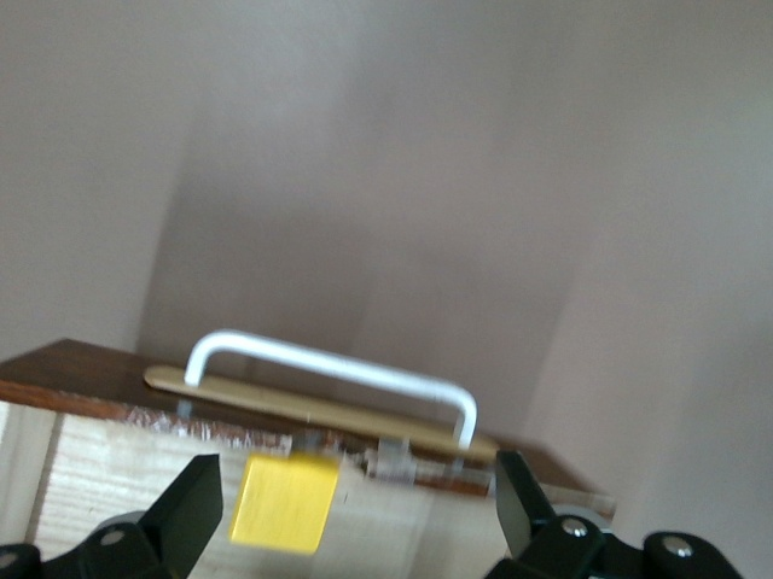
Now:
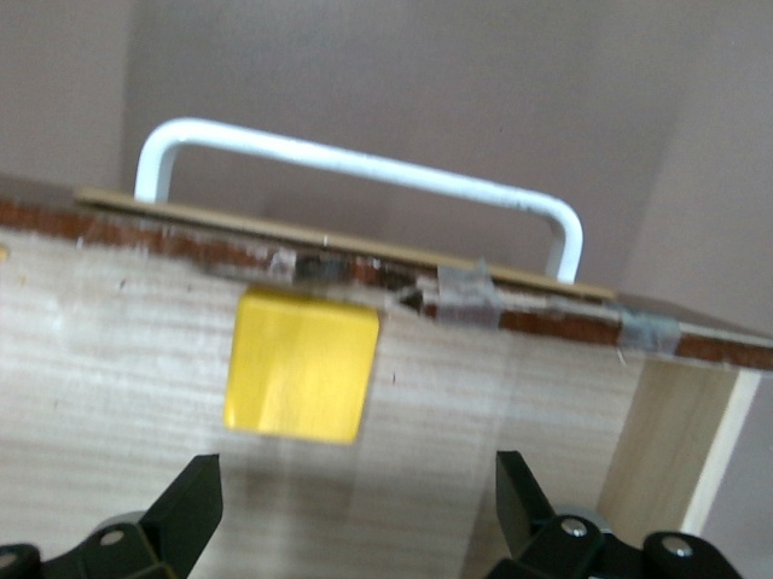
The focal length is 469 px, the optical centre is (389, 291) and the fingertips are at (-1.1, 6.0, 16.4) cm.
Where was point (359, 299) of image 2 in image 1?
[327, 454]
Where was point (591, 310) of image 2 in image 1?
[471, 477]
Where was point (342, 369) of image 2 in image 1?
[312, 504]
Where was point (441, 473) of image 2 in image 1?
[375, 569]
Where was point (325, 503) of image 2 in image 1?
out of view
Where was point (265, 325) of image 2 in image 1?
[264, 474]
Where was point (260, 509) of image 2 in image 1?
out of view
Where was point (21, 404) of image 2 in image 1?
[64, 510]
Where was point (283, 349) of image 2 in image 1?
[274, 490]
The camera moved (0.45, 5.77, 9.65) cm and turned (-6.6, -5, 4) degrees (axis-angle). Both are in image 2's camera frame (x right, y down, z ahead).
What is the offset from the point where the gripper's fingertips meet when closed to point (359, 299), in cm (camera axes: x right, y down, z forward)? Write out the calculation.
Match in image 1: (327, 454)
Lens distortion: small
With the camera's turn undone = (327, 454) rotated by (6.6, 5, -4) degrees = (379, 397)
Shift in y = 397 - 299 = 98 px
Pixels from centre = 397 - 291 = 106 px
Depth = (focal length * move down - pixels from centre * move ahead) / shift = (469 * 5.77 - 106 * 9.65) / 98 = (2706.13 - 1022.9) / 98 = 1683.23 / 98 = 17.2 cm
Right of the camera = (x - centre x) * depth / focal length = (359 - 389) * 17.2 / 469 = -1.1 cm
Down from the camera = (y - centre y) * depth / focal length = (299 - 291) * 17.2 / 469 = 0.3 cm
Offset = (right, down, depth) - fingertips = (-1.1, 0.3, 17.2) - (-1.1, 6.0, 16.4) = (0.0, -5.7, 0.8) cm
Would the fingertips close on that exact spot? no
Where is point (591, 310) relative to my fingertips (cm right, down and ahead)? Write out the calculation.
Match in image 1: (471, 477)
Lens distortion: small
With the camera's turn undone = (471, 477) rotated by (6.6, 5, -4) degrees = (521, 413)
Shift in y = 413 - 310 = 103 px
Pixels from centre = 413 - 291 = 122 px
Depth = (focal length * move down - pixels from centre * move ahead) / shift = (469 * 5.77 - 122 * 9.65) / 103 = (2706.13 - 1177.3) / 103 = 1528.83 / 103 = 14.8 cm
Right of the camera = (x - centre x) * depth / focal length = (591 - 389) * 14.8 / 469 = 6.4 cm
Down from the camera = (y - centre y) * depth / focal length = (310 - 291) * 14.8 / 469 = 0.6 cm
Offset = (right, down, depth) - fingertips = (6.4, 0.6, 14.8) - (-1.1, 6.0, 16.4) = (7.5, -5.4, -1.6) cm
Would the fingertips close on that exact spot? no
